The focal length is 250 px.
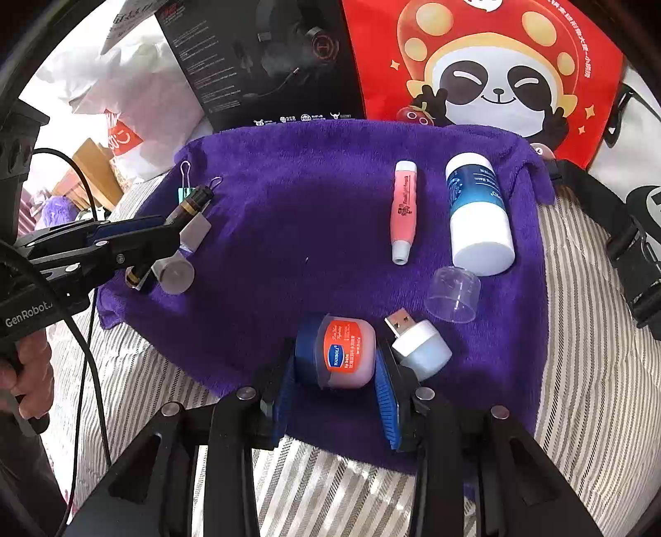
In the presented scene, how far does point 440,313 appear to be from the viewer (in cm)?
12.2

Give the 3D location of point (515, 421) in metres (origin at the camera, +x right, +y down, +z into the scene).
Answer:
(0.057, 0.045, 0.056)

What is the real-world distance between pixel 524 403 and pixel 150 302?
0.831 feet

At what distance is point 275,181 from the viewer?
0.684 feet

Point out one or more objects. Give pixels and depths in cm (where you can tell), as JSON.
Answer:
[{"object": "small Hanboli balm jar", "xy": [343, 355], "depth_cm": 10.4}, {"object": "white USB plug light", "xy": [417, 345], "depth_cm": 10.3}, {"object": "clear cap", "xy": [455, 293]}, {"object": "blue-white bottle", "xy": [479, 215], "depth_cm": 11.1}, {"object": "pink tube", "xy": [403, 211], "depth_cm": 15.0}]

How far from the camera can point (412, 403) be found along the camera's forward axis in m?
0.074

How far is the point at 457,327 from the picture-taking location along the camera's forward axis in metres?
0.122

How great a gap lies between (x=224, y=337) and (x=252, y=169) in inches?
6.53

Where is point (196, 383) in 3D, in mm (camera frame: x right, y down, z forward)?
(-94, 69, 142)

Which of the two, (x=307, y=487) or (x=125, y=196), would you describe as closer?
(x=307, y=487)

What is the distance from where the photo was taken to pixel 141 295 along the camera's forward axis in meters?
0.175

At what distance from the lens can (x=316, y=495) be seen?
0.325 feet

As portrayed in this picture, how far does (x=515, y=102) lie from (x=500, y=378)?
0.196 m

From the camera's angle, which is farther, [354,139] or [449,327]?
[354,139]

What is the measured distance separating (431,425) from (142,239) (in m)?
0.153

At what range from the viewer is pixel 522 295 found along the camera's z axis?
10.2 cm

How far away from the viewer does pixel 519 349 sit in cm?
9.1

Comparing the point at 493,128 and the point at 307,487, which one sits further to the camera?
the point at 493,128
